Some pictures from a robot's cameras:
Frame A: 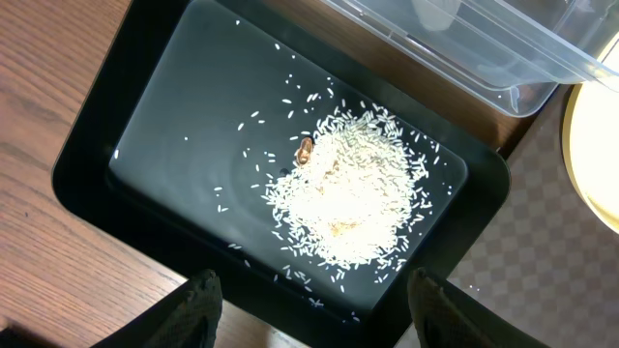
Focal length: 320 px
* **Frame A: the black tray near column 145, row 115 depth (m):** 0.242
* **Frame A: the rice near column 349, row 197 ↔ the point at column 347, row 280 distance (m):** 0.072
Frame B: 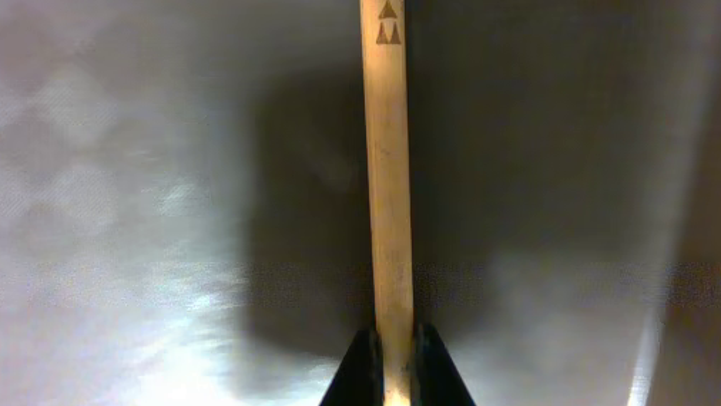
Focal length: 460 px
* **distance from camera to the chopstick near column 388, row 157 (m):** 0.085
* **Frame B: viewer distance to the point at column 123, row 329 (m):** 0.100
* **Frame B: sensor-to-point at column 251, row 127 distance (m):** 0.090
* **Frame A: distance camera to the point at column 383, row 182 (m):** 0.244
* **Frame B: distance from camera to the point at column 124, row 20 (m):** 0.086
